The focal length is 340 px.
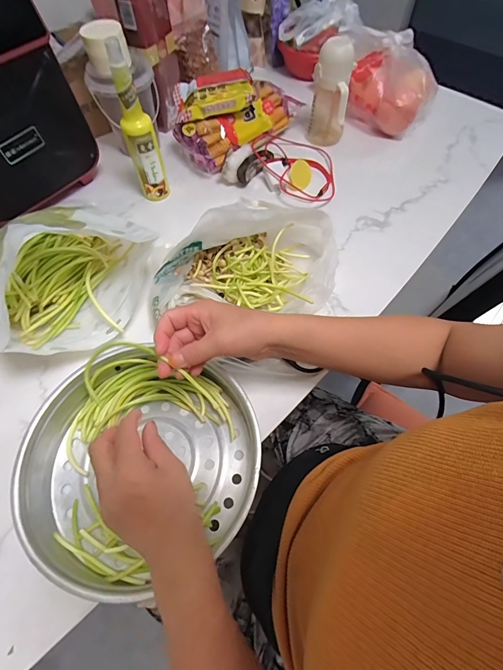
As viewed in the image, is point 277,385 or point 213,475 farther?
point 277,385

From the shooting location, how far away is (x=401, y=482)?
0.838ft

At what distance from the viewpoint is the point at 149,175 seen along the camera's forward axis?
0.616 m

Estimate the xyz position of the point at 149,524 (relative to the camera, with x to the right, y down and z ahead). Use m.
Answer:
(-0.078, 0.145, 0.260)

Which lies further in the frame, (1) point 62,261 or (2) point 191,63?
(2) point 191,63

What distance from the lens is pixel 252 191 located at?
2.207 feet

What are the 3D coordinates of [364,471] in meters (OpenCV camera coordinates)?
(0.102, 0.123, 0.305)

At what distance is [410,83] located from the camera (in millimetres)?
687

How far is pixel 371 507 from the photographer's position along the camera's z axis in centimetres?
26.4

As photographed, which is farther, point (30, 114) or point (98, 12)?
point (98, 12)

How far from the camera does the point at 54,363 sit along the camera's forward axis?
19.29 inches

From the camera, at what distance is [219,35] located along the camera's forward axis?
2.625ft

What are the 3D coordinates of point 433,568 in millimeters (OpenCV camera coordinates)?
(107, 137, 199)

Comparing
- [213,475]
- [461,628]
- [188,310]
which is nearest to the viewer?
[461,628]

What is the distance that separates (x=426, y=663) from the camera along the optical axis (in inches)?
6.70

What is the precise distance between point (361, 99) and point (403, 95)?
83 mm

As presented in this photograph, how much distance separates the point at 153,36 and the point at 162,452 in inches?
30.48

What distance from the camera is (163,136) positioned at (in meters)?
0.760

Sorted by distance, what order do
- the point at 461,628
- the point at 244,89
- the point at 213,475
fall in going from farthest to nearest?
1. the point at 244,89
2. the point at 213,475
3. the point at 461,628

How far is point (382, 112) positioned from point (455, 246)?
1.104m

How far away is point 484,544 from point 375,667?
0.091 metres

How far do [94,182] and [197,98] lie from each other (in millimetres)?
261

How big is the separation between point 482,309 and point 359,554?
0.382 metres
